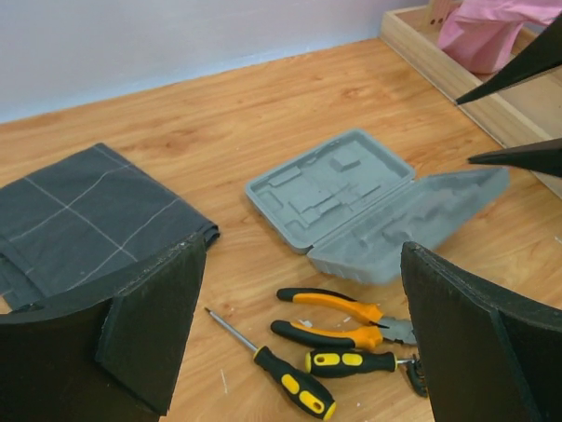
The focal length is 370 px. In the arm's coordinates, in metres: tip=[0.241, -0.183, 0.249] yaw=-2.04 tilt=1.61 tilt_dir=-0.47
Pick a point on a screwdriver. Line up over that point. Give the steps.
Screwdriver: at (302, 388)
Going straight down, the gripper lands at: (292, 391)
Gap right in the image ≈ 0.008 m
Gap up in the image ≈ 0.002 m
Image right, in the arm's axes = (cos(yaw), sin(yaw)) = (cos(-2.04), sin(-2.04)) = (-0.452, -0.892)
Image up, in the arm's axes = (-sin(yaw), cos(yaw)) = (0.892, -0.452)
Move = gap right × image right + gap up × image up = 0.008 × (-0.452, -0.892) + 0.002 × (0.892, -0.452) = (-0.002, -0.008) m
Goal = tip + move = (0.241, -0.183) + (-0.002, -0.008) = (0.239, -0.191) m
Length of the move = √((-0.002)² + (-0.008)²) = 0.008 m
Lined up before the move (within 0.02 m)? 0.008 < 0.02, so yes
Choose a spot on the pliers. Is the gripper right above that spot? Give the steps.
Pliers: at (383, 328)
Going straight down, the gripper lands at: (292, 391)
Gap right in the image ≈ 0.086 m
Gap up in the image ≈ 0.060 m
Image right, in the arm's axes = (cos(yaw), sin(yaw)) = (cos(-2.04), sin(-2.04)) = (-0.452, -0.892)
Image up, in the arm's axes = (-sin(yaw), cos(yaw)) = (0.892, -0.452)
Move = gap right × image right + gap up × image up = 0.086 × (-0.452, -0.892) + 0.060 × (0.892, -0.452) = (0.015, -0.104) m
Goal = tip + move = (0.241, -0.183) + (0.015, -0.104) = (0.256, -0.287) m
Length of the move = √(0.015² + (-0.104)²) = 0.105 m
Lined up (within 0.02 m)? 0.105 ≥ 0.02, so no
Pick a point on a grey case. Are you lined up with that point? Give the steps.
Grey case: at (346, 202)
Going straight down, the gripper lands at: (292, 391)
Gap right in the image ≈ 0.058 m
Gap up in the image ≈ 0.218 m
Image right, in the arm's axes = (cos(yaw), sin(yaw)) = (cos(-2.04), sin(-2.04)) = (-0.452, -0.892)
Image up, in the arm's axes = (-sin(yaw), cos(yaw)) = (0.892, -0.452)
Move = gap right × image right + gap up × image up = 0.058 × (-0.452, -0.892) + 0.218 × (0.892, -0.452) = (0.168, -0.150) m
Goal = tip + move = (0.241, -0.183) + (0.168, -0.150) = (0.409, -0.333) m
Length of the move = √(0.168² + (-0.150)²) = 0.225 m
Lined up (within 0.02 m)? 0.225 ≥ 0.02, so no
